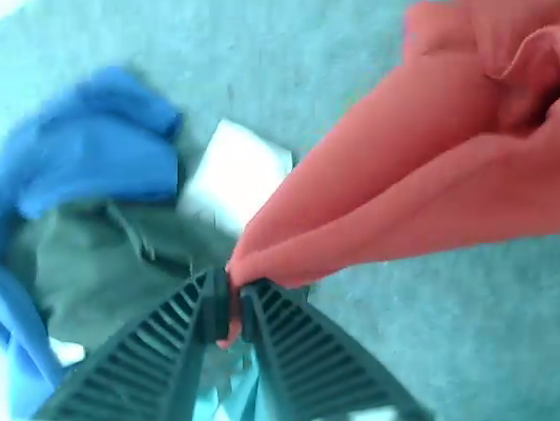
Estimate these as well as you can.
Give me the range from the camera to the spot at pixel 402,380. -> 286 millimeters.
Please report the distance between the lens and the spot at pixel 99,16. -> 401 millimeters.
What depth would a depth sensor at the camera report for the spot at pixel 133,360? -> 92 millimeters.
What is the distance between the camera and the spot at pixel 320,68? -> 333 millimeters.
